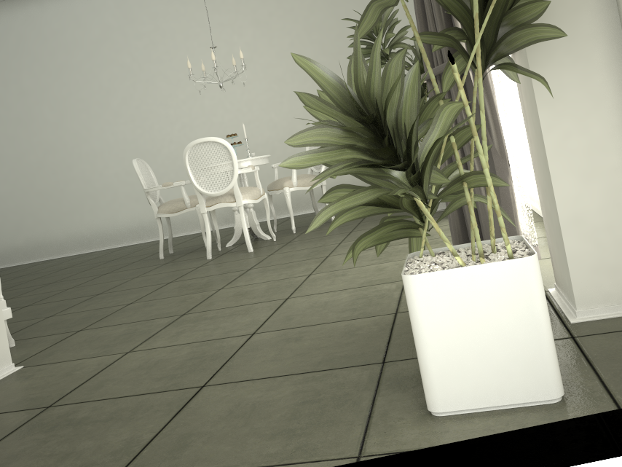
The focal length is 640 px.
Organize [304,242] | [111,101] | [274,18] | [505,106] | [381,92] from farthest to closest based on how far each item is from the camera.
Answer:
[111,101], [274,18], [304,242], [505,106], [381,92]

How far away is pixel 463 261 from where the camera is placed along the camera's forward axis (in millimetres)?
1724

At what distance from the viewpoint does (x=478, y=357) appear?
62.3 inches

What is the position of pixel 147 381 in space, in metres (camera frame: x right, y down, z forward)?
(-0.59, 0.53, 2.44)

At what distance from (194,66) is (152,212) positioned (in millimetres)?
2165

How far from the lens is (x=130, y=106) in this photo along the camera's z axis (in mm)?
9133

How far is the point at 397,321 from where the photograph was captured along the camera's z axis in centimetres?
255

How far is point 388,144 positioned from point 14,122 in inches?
369

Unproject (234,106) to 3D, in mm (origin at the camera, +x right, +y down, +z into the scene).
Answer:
(-1061, -1757, 8827)

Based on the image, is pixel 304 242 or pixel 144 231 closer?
pixel 304 242

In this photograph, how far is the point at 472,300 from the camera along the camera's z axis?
1.57 metres

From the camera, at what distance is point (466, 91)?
2.49 metres

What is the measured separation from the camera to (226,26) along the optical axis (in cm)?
869

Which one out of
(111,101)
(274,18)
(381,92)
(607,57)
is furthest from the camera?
(111,101)

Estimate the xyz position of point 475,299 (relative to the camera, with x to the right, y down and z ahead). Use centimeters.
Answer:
(40, 16, 156)

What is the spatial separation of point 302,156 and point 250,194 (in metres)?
4.36

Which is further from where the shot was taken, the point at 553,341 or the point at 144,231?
the point at 144,231

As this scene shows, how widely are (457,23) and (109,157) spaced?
25.6ft

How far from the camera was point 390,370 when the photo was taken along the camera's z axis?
2.02 metres

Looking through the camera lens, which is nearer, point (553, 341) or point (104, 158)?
point (553, 341)

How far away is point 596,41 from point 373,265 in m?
2.11

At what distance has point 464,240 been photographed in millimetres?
2672

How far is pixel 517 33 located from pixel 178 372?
5.51 ft
